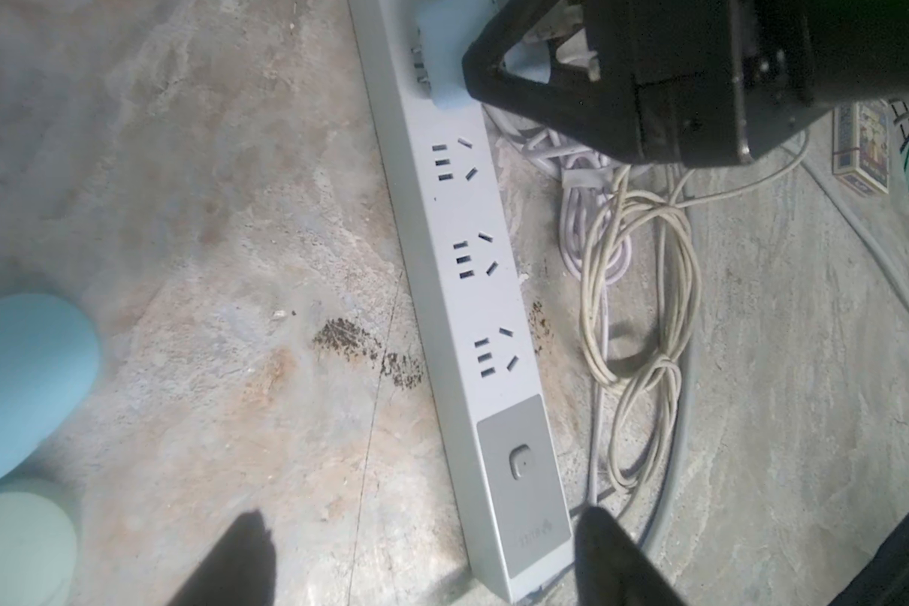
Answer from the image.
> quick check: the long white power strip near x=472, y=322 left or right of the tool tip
right
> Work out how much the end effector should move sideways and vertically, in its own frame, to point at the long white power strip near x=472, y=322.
right by 2.4 cm, down by 4.5 cm
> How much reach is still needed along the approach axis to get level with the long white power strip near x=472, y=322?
12.5 cm
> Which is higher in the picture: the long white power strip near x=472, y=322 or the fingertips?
the long white power strip near x=472, y=322
